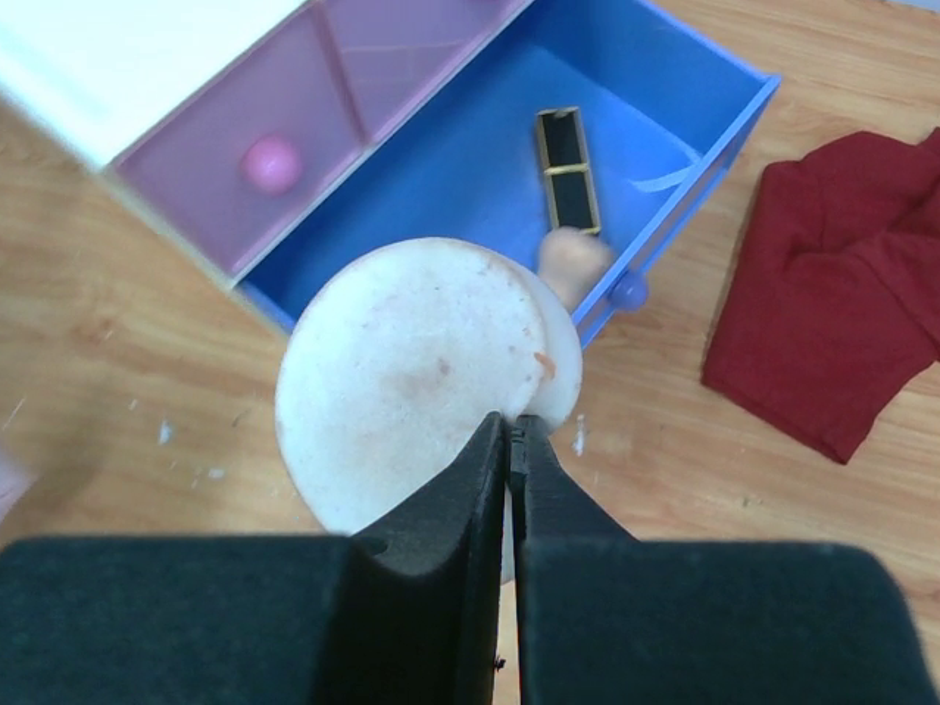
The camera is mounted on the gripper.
**Question:** How wide is the round pink knob where the fingers would close on it?
**Answer:** 2 centimeters.

**Question:** Compute the depth of the blue drawer in camera coordinates.
[a] 18 centimeters [b] 35 centimeters [c] 9 centimeters [d] 4 centimeters
**Answer:** [b]

**Question:** Give the depth of the round pink knob relative to the camera.
[a] 46 centimeters [b] 14 centimeters [c] 31 centimeters [d] 21 centimeters
**Answer:** [d]

